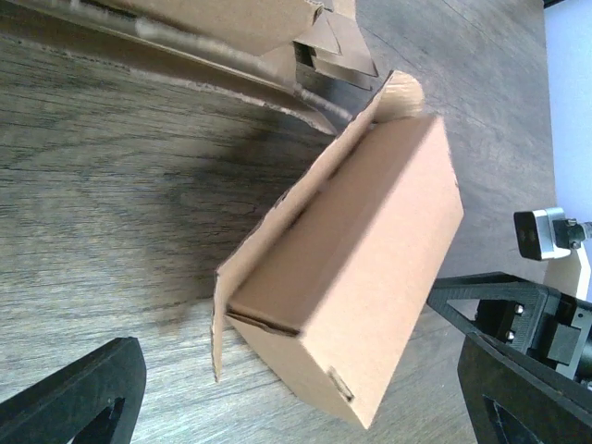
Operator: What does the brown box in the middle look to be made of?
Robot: Cardboard
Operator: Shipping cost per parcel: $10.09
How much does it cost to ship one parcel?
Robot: Shipping one parcel costs $10.09.
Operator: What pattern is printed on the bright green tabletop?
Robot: The tabletop isn't green; it's greyish-brown with wood grain.
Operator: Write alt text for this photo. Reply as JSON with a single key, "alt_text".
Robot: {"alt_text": "Brown cardboard boxes on a wood-grain surface, with black gripper parts at the edges of the view."}
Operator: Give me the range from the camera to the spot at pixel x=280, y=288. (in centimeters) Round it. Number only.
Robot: 17
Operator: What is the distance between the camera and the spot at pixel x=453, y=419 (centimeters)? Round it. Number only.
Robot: 36
